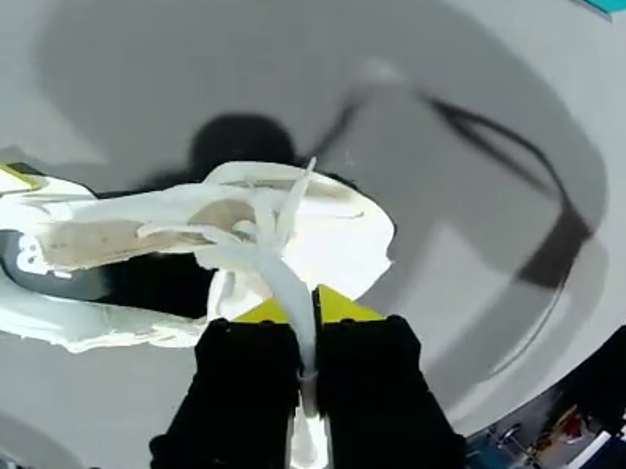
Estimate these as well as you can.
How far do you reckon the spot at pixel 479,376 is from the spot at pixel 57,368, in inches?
Approximately 17.8 inches
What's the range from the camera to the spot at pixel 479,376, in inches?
Approximately 13.8 inches
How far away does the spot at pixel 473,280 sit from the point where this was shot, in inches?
Approximately 11.7 inches
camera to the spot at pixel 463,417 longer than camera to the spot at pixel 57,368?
Yep
